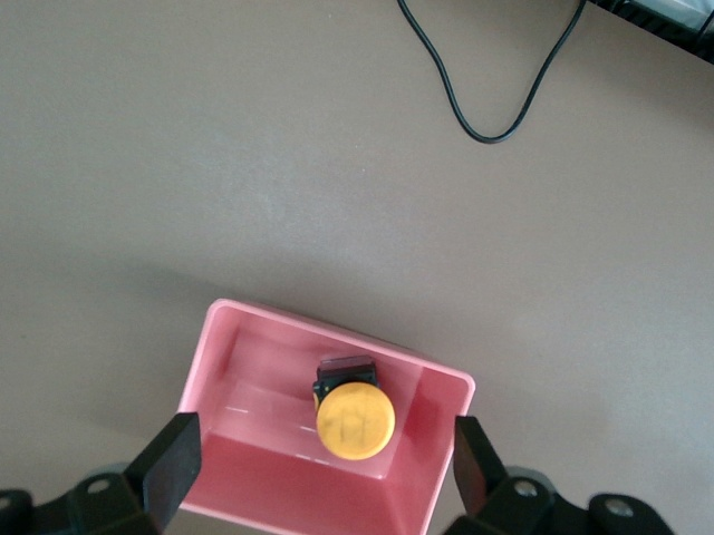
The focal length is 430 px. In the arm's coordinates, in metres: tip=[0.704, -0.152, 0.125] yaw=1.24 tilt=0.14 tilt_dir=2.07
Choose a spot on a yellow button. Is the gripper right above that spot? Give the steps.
Yellow button: pixel (355, 420)
Where the gripper would land: (325, 368)
Offset right in the image: about 0.014 m
Offset up in the image: about -0.015 m
Image right, in the arm's axes = (cos(yaw), sin(yaw)) = (cos(1.24), sin(1.24)) = (0.325, 0.946)
Image up, in the arm's axes = (-sin(yaw), cos(yaw)) = (-0.946, 0.325)
Move = offset right * image right + offset up * image up = 0.014 * (0.325, 0.946) + (-0.015) * (-0.946, 0.325) = (0.019, 0.008) m
New position = tip + move = (0.704, -0.152) + (0.019, 0.008) = (0.723, -0.144) m
Length of the move = sqrt(0.019^2 + 0.008^2) = 0.021 m
Lined up (within 0.02 m)? 0.021 >= 0.02, so no
